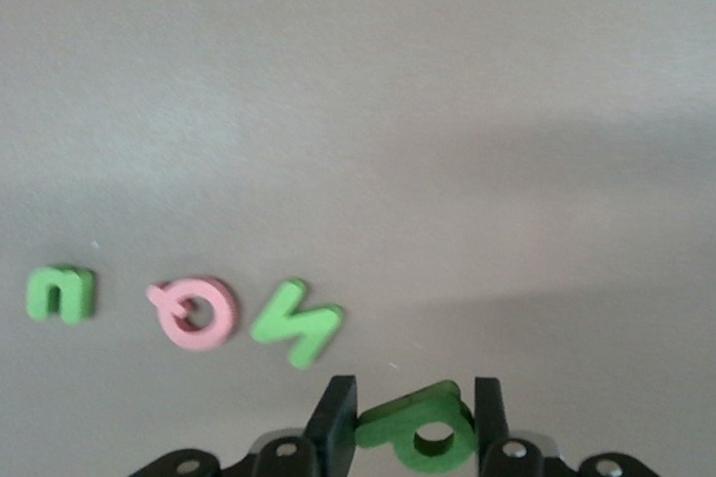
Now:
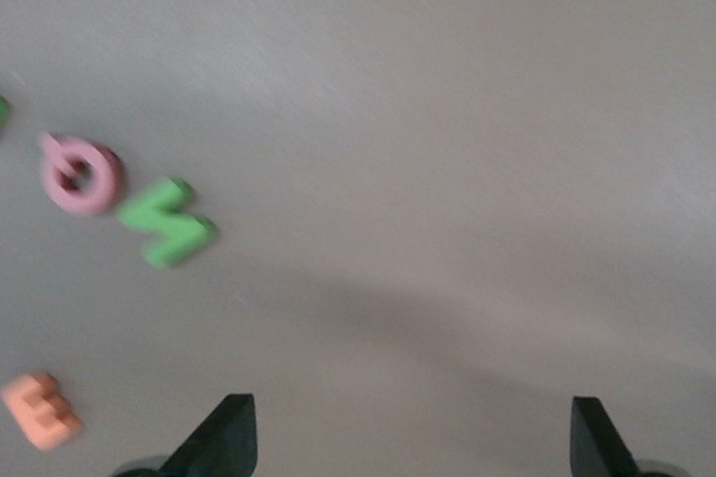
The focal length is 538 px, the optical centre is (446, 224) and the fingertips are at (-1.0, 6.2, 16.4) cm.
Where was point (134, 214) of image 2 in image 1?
[265, 327]
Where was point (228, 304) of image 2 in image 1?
[383, 373]
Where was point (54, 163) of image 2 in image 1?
[168, 310]
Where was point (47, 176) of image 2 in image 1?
[165, 324]
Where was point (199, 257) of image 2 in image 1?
[339, 342]
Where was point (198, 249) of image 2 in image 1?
[334, 334]
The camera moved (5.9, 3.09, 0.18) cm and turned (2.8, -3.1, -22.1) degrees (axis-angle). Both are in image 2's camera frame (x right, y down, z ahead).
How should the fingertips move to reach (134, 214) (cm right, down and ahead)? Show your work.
In image 1: (265, 327)
Lens distortion: small
With the camera's turn undone = (265, 327) rotated by (-2.8, 3.1, 22.1) degrees = (265, 282)
Parallax in x = 265 - 134 = 131 px
Pixels from centre = 265 - 446 = -181 px
Depth = (focal length * move right - pixels from centre * move ahead) / parallax = (538 * 5.9 - (-181) * 0.18) / 131 = (3174.2 - (-32.58)) / 131 = 3206.78 / 131 = 24.5 cm
Right of the camera ≈ -14.4 cm
Down from the camera ≈ -0.4 cm
From the fingertips = (right, down, depth) - fingertips = (-14.4, -0.4, 24.5) - (-1.0, 6.2, 16.4) = (-13.4, -6.6, 8.1) cm
Between the fingers? no
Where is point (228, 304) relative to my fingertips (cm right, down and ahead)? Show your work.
In image 1: (383, 373)
Lens distortion: small
With the camera's turn undone = (383, 373) rotated by (-2.8, 3.1, 22.1) degrees = (354, 370)
Parallax in x = 354 - 228 = 126 px
Pixels from centre = 354 - 446 = -92 px
Depth = (focal length * move right - pixels from centre * move ahead) / parallax = (538 * 5.9 - (-92) * 0.18) / 126 = (3174.2 - (-16.56)) / 126 = 3190.76 / 126 = 25.3 cm
Right of the camera = (x - centre x) * depth / focal length = (228 - 446) * 25.3 / 538 = -10.3 cm
Down from the camera = (y - centre y) * depth / focal length = (304 - 224) * 25.3 / 538 = 3.8 cm
From the fingertips = (right, down, depth) - fingertips = (-10.3, 3.8, 25.3) - (-1.0, 6.2, 16.4) = (-9.3, -2.4, 8.9) cm
Between the fingers? no
